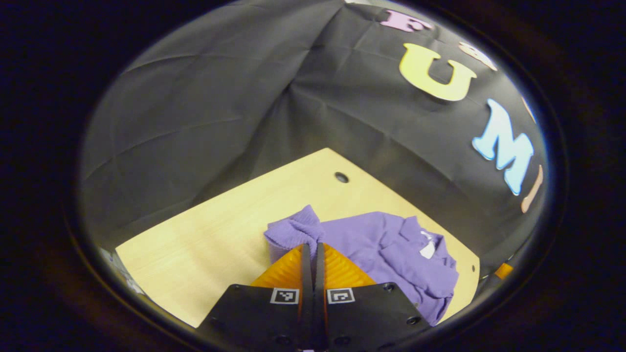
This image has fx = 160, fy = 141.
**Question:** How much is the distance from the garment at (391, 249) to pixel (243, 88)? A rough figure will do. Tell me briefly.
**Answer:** I'd say 904 millimeters.

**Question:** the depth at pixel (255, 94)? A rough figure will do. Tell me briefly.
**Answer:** 657 millimeters or so.

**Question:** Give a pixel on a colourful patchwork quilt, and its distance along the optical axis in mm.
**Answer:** I can't tell, because I don't see any colourful patchwork quilt.

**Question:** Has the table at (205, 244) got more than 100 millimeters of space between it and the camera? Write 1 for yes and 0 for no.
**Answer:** 1

